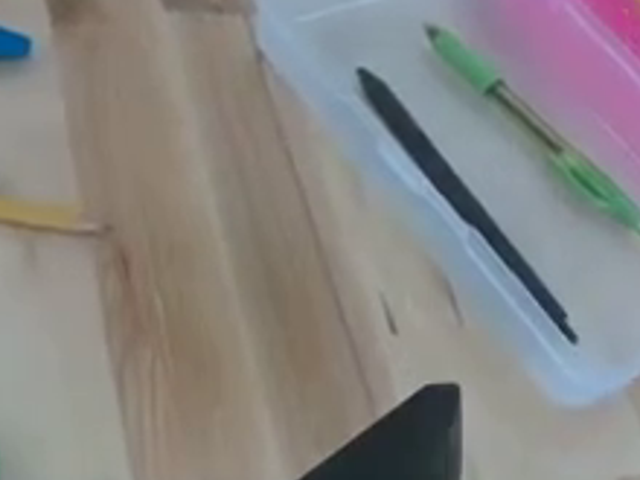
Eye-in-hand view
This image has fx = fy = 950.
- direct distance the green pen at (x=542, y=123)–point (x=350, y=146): 8.6 centimeters
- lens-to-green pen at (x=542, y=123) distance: 39.6 centimeters
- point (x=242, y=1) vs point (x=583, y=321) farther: point (x=242, y=1)
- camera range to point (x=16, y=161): 34.7 centimeters
